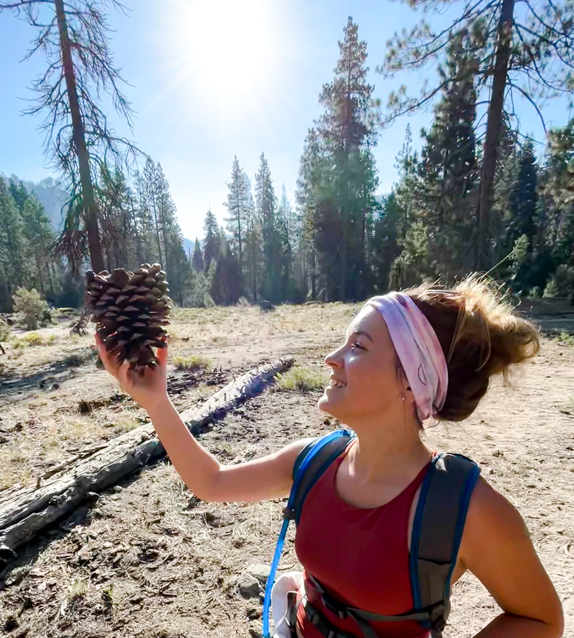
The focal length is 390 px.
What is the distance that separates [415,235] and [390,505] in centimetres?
2314

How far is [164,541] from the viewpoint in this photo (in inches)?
119

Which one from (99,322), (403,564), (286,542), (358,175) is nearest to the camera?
(403,564)

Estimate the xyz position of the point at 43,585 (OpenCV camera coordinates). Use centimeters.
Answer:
(-161, 177, 258)

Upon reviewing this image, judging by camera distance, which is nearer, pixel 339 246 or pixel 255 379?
pixel 255 379

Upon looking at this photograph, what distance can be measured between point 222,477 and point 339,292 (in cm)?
3326

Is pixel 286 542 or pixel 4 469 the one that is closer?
pixel 286 542

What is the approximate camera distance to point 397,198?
3173cm

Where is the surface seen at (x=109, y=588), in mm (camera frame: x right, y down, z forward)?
(-1167, 1773, 2557)

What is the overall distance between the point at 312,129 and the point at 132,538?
111 feet

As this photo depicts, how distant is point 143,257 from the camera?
1684 inches

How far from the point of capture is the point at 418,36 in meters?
11.6

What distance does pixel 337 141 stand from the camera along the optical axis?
101ft

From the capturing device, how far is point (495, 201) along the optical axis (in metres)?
14.8

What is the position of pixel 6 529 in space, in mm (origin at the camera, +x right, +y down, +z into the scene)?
(-2027, 1523, 2818)

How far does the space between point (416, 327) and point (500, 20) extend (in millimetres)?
14721

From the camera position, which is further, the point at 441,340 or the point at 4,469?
the point at 4,469

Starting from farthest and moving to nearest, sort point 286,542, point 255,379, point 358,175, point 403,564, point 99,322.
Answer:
point 358,175
point 255,379
point 286,542
point 99,322
point 403,564

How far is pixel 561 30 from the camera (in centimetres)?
1022

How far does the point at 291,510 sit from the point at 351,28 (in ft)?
113

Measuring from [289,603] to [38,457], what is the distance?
4088 mm

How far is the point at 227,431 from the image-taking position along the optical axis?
5.12m

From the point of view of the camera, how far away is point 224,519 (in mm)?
3309
